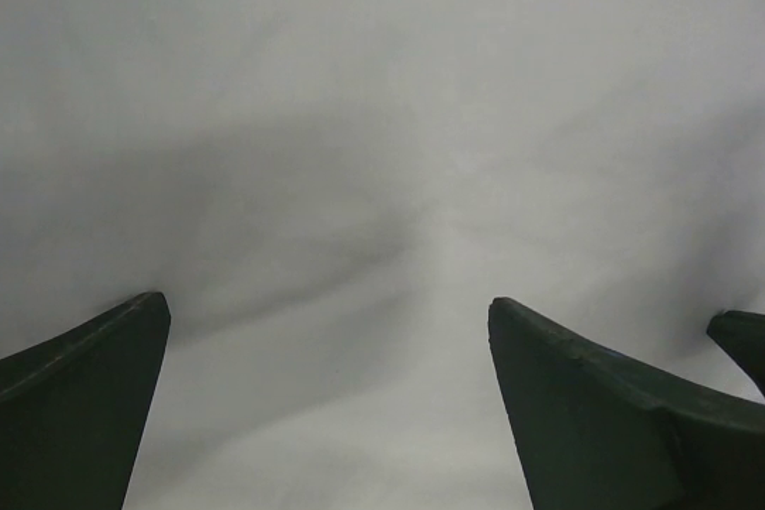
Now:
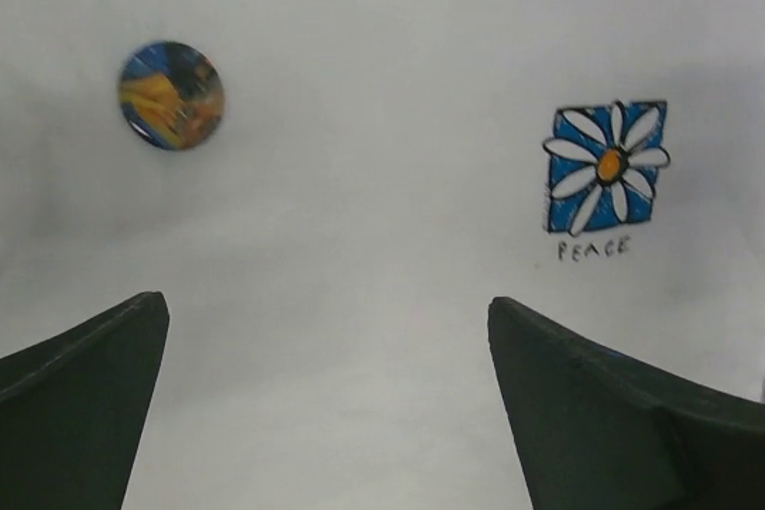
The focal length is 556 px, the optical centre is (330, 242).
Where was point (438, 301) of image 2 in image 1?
[641, 26]
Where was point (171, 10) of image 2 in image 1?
out of view
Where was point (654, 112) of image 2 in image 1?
out of view
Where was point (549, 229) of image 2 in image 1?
out of view
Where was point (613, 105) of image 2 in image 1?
out of view
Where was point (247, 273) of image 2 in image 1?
out of view
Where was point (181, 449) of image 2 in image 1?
[205, 284]
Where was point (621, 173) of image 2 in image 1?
out of view
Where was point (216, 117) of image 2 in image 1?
out of view
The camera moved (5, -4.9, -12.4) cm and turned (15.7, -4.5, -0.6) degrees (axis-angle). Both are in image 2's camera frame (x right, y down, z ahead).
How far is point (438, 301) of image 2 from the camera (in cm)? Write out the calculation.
In image 1: (641, 26)
Lens distortion: small
With the camera's turn undone = (641, 26) rotated by (-15.7, 4.5, 0.6) degrees = (680, 186)
Disparity in x = 680 - 438 = 242 px
Pixels from centre = 680 - 330 = 350 px
Depth = (focal length * move right - pixels from centre * move ahead) / disparity = (556 * 5 - 350 * (-12.4)) / 242 = (2780 - (-4340)) / 242 = 7120 / 242 = 29.4 cm
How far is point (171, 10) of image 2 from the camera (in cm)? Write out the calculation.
In image 1: out of view, so can't triangulate
Depth: about 22.7 cm
